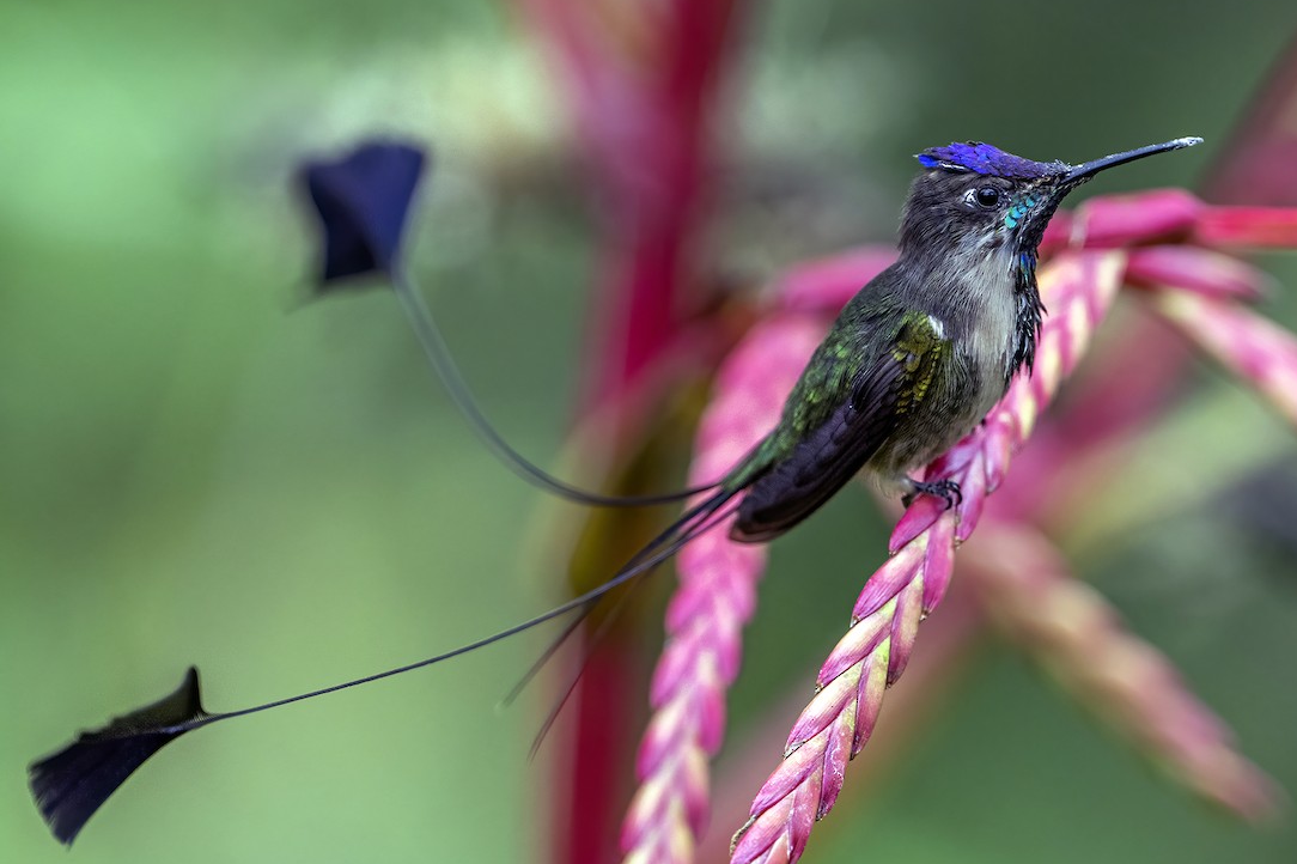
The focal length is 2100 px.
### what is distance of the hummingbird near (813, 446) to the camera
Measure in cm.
Around 24.5 centimetres

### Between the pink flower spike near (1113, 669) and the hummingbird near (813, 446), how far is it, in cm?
Around 8.4 centimetres

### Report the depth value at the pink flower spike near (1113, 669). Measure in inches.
Around 12.1 inches

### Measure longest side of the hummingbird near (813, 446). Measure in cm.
Around 15.6 centimetres

